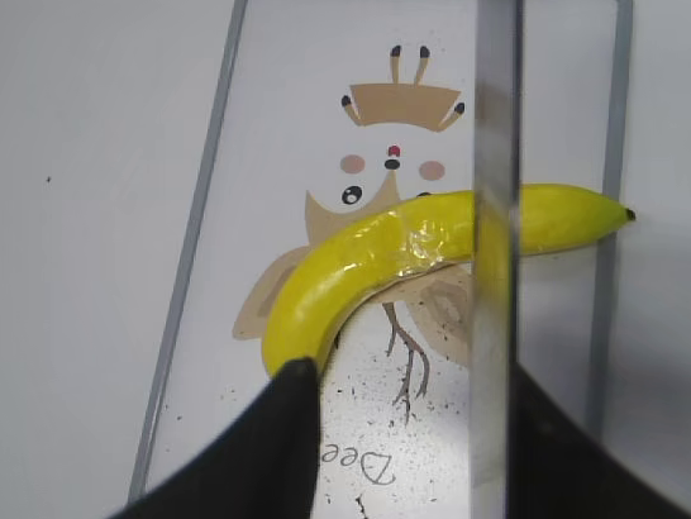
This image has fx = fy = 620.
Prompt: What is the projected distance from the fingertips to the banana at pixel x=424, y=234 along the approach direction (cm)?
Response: 16.1 cm along the approach axis.

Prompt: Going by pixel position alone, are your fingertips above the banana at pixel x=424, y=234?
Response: No.

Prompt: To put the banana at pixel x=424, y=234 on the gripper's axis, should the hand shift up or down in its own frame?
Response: It's down.

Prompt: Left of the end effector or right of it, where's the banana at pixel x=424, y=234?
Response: Looks like right.

